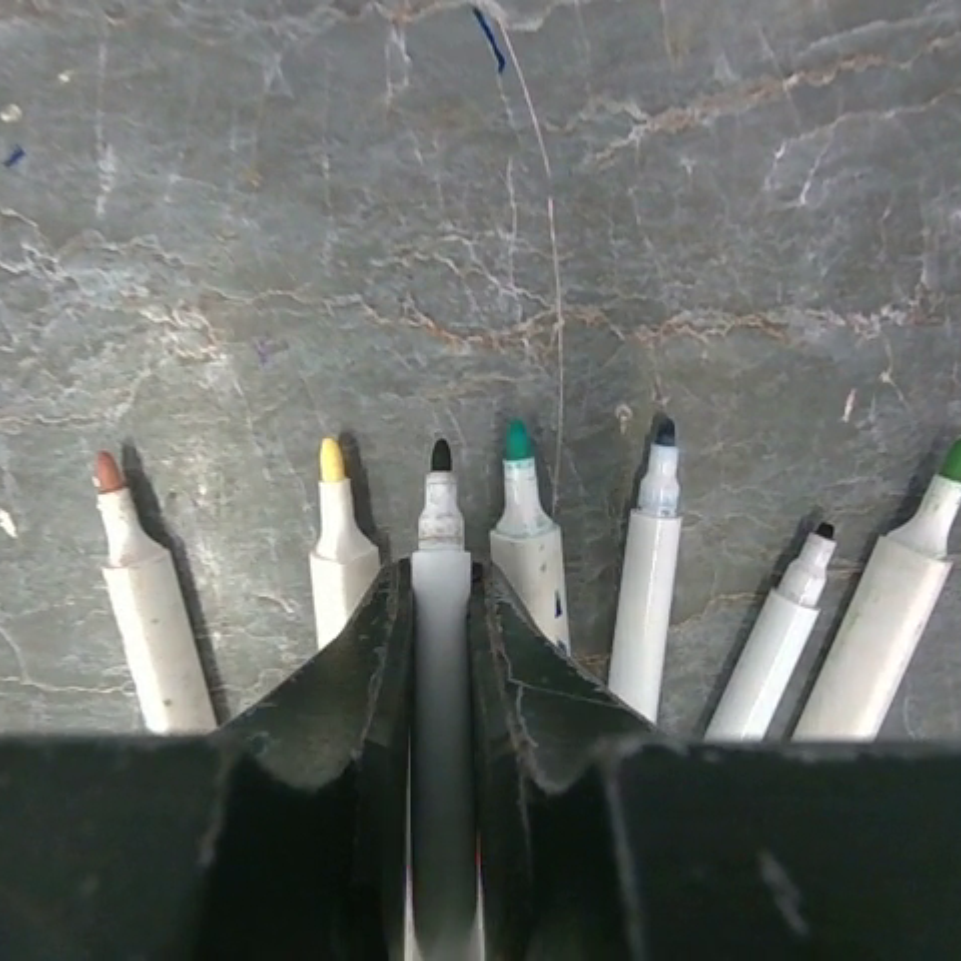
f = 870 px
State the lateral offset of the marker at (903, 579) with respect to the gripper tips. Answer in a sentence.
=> Seen from the wrist camera, the marker at (903, 579) is offset from the fingertips by 0.079 metres right.
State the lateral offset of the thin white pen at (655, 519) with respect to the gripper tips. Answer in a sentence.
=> Seen from the wrist camera, the thin white pen at (655, 519) is offset from the fingertips by 0.037 metres right.
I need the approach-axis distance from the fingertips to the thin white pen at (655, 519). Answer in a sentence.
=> To be level with the thin white pen at (655, 519), the gripper must still advance 0.010 metres.
